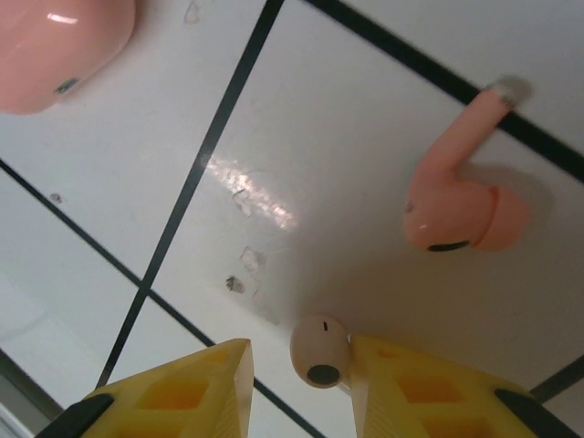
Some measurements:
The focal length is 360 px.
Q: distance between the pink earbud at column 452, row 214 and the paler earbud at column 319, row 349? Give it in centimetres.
4.4 cm
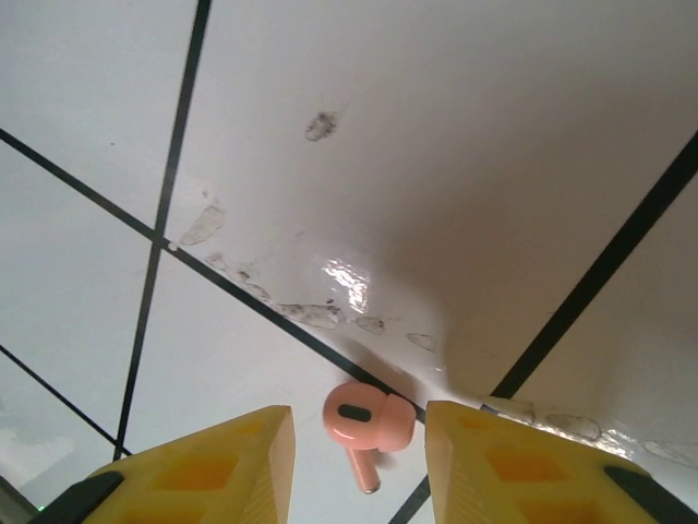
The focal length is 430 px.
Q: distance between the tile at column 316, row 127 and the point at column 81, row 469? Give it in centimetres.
19.6 cm
